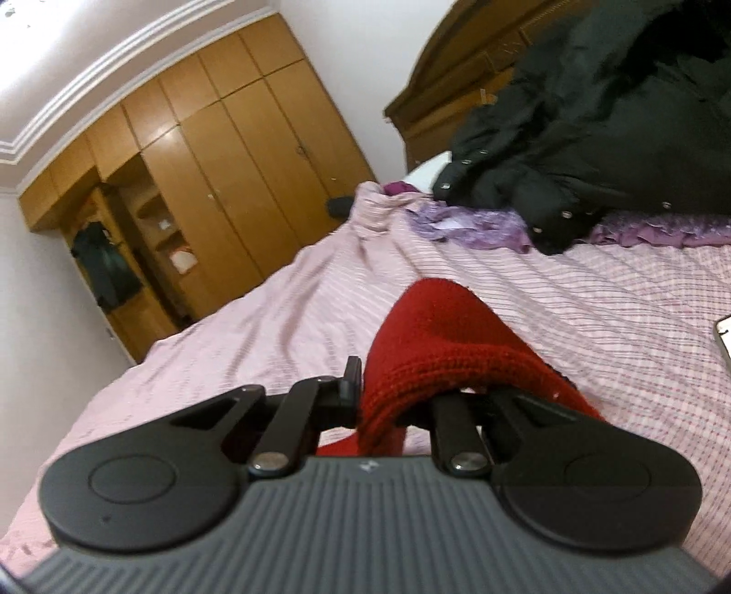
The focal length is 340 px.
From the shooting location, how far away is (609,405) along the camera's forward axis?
0.186 meters

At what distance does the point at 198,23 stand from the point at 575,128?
2913mm

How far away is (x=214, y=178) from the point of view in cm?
240.0

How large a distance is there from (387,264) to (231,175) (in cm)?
227.3

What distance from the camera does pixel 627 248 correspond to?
1.044ft

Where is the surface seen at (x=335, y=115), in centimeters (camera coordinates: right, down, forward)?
(-29.5, -139.6, 255.1)

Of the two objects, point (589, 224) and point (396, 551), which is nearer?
point (396, 551)

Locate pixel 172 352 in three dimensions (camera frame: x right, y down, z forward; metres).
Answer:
(-0.752, 0.254, 1.112)

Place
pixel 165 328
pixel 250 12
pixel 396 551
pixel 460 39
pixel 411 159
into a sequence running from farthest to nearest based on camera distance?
1. pixel 165 328
2. pixel 250 12
3. pixel 411 159
4. pixel 460 39
5. pixel 396 551

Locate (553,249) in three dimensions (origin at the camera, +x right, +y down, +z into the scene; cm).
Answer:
(24.2, -4.8, 40.8)

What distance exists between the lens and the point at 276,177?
99.86 inches

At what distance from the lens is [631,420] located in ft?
0.547

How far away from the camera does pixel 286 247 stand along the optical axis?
2.644 m

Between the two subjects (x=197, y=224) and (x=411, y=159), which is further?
(x=197, y=224)

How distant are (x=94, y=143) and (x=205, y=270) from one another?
1.625 metres

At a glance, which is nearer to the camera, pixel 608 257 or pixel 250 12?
pixel 608 257

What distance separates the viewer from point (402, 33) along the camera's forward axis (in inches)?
49.85

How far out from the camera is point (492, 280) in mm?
404

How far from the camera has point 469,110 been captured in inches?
41.74

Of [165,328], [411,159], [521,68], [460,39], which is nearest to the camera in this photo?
[521,68]

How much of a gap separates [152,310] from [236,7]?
2.789m

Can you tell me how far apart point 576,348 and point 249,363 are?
0.536 metres

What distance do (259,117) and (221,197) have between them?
0.721 metres
